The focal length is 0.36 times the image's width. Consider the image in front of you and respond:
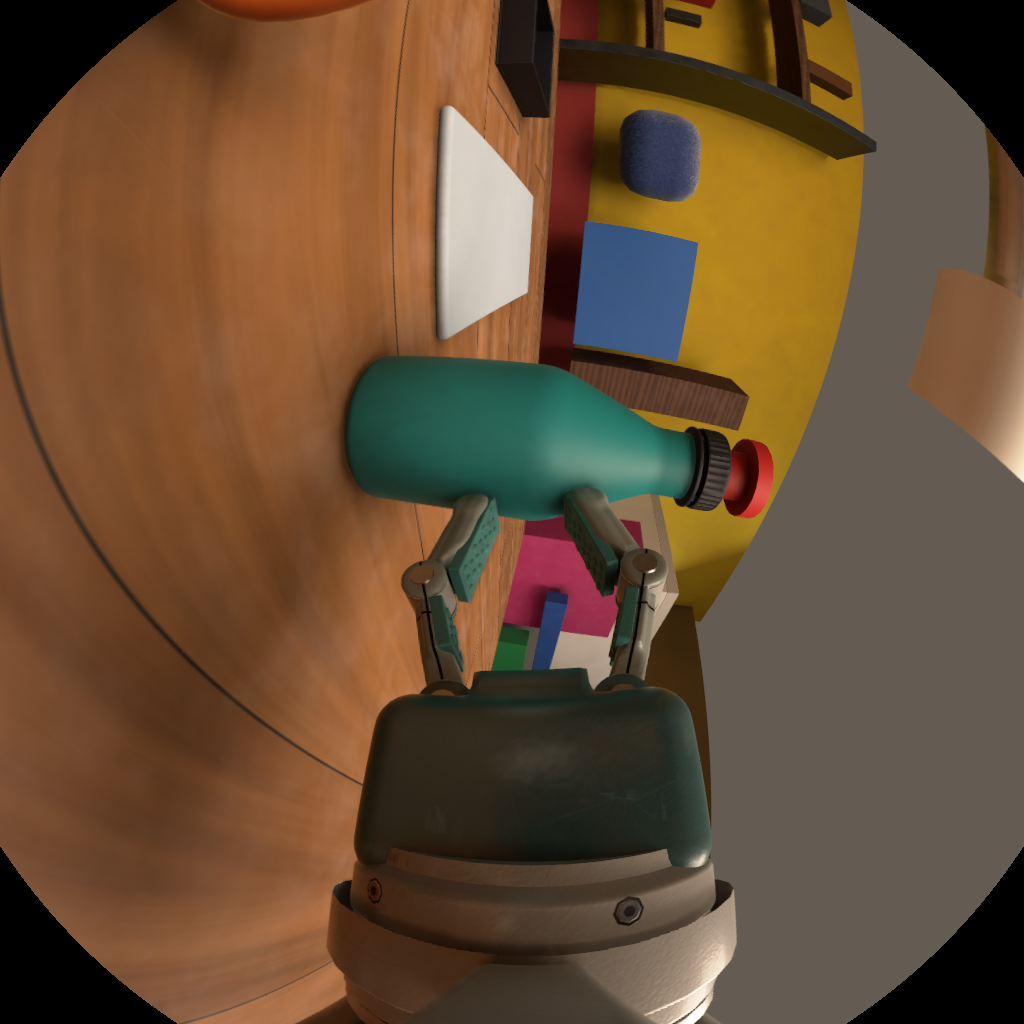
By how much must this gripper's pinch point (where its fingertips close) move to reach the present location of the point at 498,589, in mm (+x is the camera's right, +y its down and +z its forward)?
(-32, 140, 552)

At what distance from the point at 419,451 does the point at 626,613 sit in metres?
0.080

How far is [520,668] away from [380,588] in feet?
5.181

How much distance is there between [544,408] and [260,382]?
8.2 centimetres

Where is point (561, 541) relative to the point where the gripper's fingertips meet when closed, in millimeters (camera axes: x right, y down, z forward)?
(155, 92, 1073)

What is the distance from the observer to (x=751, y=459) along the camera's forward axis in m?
0.120

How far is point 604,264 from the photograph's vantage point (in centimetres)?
96.3

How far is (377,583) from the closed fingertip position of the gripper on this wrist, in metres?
0.091

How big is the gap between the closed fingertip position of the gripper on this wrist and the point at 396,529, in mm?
92

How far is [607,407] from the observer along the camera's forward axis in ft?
0.388

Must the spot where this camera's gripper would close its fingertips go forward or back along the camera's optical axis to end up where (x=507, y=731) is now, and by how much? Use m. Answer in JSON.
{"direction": "back", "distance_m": 0.069}

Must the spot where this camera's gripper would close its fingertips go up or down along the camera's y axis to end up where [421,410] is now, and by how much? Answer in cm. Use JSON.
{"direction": "up", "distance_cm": 3.7}

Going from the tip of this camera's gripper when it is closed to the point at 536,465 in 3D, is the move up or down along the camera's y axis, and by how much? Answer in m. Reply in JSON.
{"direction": "up", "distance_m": 0.018}

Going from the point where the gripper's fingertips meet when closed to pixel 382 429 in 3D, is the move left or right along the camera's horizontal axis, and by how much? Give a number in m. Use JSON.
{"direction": "left", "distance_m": 0.050}

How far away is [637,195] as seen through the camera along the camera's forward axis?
40.91 inches

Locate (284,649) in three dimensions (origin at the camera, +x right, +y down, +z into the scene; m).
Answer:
(-0.074, 0.045, 0.099)

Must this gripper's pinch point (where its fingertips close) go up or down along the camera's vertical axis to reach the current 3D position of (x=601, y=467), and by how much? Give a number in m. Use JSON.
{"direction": "up", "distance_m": 0.018}

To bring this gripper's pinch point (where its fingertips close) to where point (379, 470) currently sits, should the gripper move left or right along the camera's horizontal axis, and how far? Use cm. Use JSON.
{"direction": "left", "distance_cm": 5.3}

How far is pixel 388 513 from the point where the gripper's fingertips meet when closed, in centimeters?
8.4

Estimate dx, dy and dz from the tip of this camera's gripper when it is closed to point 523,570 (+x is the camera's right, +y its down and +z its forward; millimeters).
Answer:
(35, 206, 1193)
